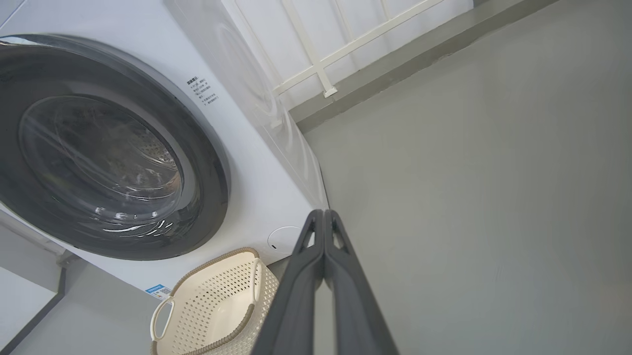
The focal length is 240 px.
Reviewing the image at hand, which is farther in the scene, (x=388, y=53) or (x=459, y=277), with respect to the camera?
(x=388, y=53)

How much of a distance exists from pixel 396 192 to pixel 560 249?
337 mm

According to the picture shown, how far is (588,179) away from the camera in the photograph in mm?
429

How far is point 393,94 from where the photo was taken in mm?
1099

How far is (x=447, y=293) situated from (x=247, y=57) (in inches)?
26.68

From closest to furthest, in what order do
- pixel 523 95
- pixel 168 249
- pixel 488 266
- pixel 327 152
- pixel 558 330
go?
pixel 558 330 < pixel 488 266 < pixel 168 249 < pixel 523 95 < pixel 327 152

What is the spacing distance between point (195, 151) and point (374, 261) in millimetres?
424

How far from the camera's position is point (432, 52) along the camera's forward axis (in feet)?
3.64

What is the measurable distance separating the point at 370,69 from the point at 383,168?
0.71m

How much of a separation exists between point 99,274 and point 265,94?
1.25 meters

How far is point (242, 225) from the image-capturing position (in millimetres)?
562

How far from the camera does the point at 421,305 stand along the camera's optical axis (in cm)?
42.4

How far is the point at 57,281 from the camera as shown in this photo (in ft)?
4.00

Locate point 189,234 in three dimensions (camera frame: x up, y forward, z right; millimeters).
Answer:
(-127, 511, -268)

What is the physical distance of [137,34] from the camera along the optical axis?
0.34 meters

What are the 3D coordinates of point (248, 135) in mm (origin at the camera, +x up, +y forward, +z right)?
(72, 440, -122)

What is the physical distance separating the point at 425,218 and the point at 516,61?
2.320 feet

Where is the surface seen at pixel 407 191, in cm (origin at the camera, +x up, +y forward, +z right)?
(-4.1, 63.6, 23.8)

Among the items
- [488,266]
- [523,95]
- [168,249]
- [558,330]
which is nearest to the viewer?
[558,330]

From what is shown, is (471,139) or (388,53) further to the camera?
(388,53)

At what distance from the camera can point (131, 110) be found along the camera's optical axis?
0.39 m

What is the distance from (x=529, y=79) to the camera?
70.9cm

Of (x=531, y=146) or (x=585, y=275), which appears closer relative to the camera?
(x=585, y=275)
